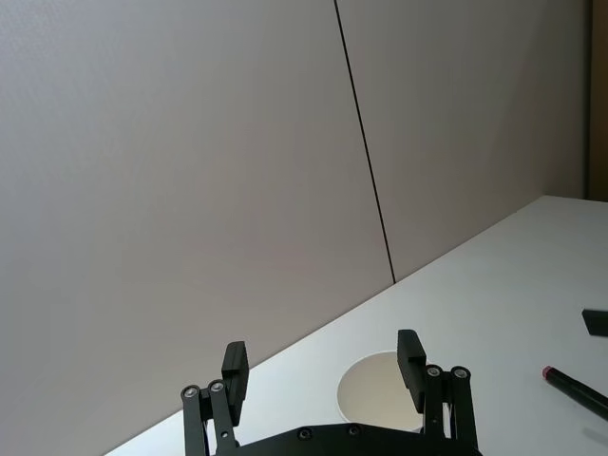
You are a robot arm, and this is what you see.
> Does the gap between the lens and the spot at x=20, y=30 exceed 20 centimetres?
yes
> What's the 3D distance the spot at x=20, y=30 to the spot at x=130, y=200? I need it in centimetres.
19
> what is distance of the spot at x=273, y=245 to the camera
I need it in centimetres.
55
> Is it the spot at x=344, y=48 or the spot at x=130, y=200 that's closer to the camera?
spot at x=130, y=200
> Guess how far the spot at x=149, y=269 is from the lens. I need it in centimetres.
47
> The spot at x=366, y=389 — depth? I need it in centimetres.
34
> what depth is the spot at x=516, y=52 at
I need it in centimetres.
69
